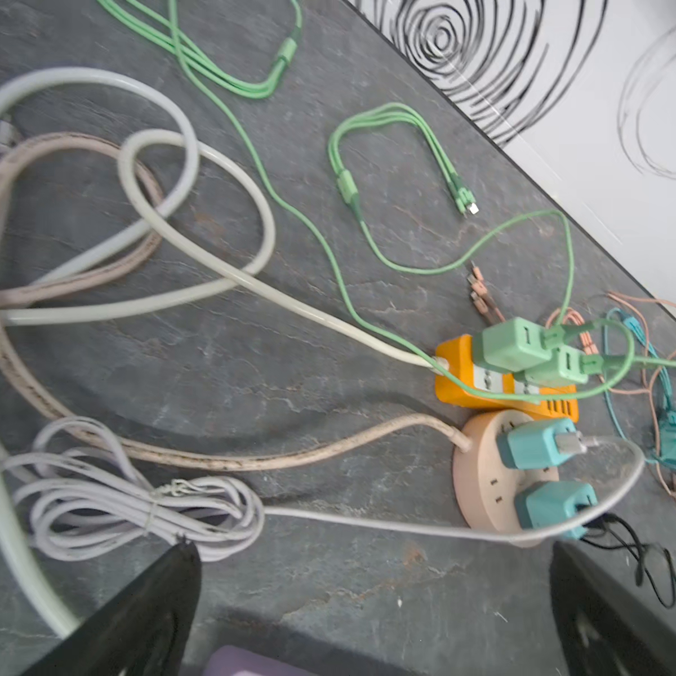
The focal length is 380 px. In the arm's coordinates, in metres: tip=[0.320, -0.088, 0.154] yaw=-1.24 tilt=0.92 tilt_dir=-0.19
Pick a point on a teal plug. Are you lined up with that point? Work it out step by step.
Teal plug: pixel (553, 501)
Going straight down, the gripper lands at: (235, 514)
Offset right in the image: about 0.213 m
Offset up in the image: about -0.001 m
Image right, in the arm's axes = (cos(yaw), sin(yaw)) = (cos(-1.24), sin(-1.24)) = (0.325, -0.946)
Image up, in the arm's axes = (-sin(yaw), cos(yaw)) = (0.946, 0.325)
Move = offset right * image right + offset up * image up = 0.213 * (0.325, -0.946) + (-0.001) * (0.946, 0.325) = (0.068, -0.202) m
New position = tip + move = (0.320, -0.088) + (0.068, -0.202) = (0.388, -0.290) m
Distance to move = sqrt(0.068^2 + (-0.202)^2) = 0.213 m
Lined up (within 0.02 m)? 0.213 >= 0.02, so no
